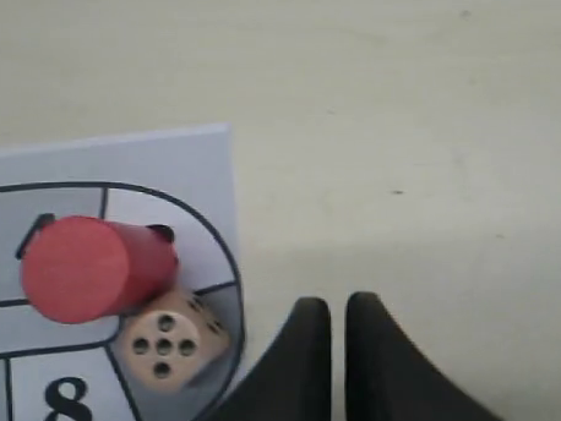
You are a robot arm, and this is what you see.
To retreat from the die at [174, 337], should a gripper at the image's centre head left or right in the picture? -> Right.
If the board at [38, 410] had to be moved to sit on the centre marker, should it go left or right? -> Right.
